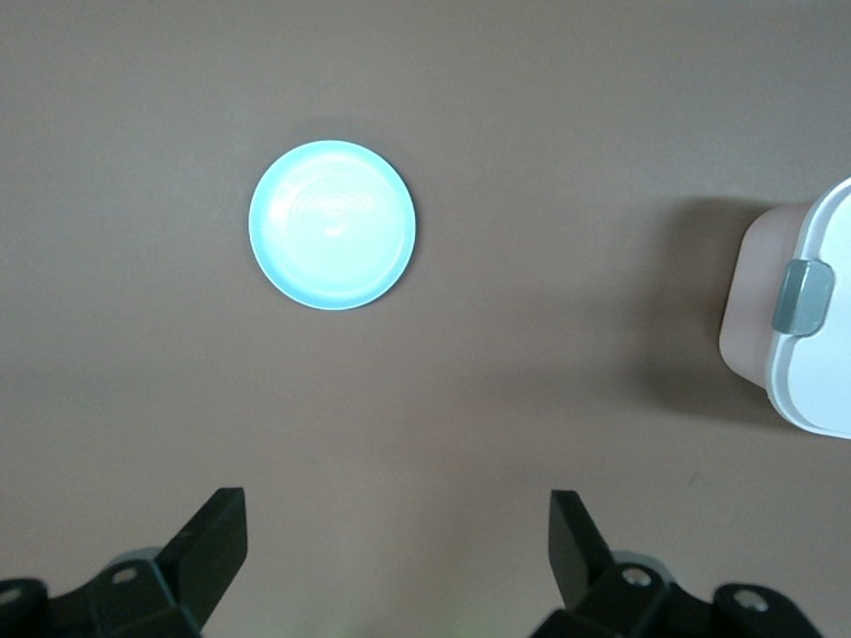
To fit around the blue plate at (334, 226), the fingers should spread 187mm.
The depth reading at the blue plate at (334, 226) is 581mm.
